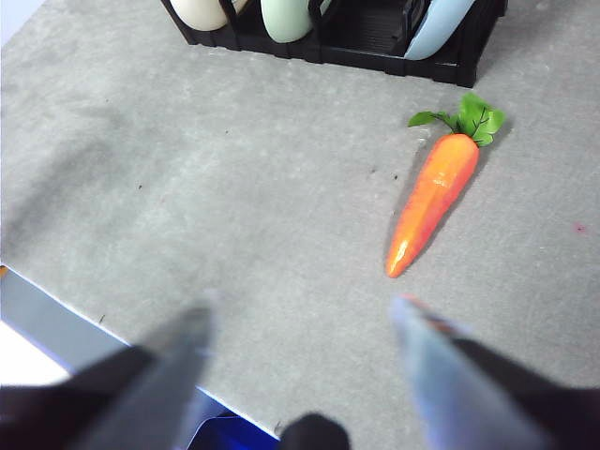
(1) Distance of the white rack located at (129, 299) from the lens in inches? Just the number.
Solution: can't see any white rack
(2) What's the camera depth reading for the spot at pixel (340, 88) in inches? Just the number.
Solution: 19.1
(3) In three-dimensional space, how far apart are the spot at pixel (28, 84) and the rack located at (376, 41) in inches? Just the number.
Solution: 21.9
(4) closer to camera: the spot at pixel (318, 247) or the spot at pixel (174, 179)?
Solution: spot at pixel (318, 247)
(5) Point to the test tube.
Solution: test tube not visible
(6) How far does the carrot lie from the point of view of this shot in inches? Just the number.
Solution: 14.3
